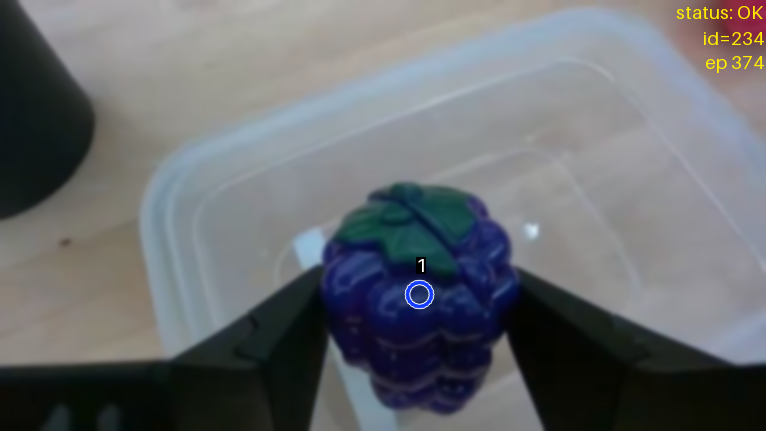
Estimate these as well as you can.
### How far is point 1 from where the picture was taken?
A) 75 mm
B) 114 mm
A)

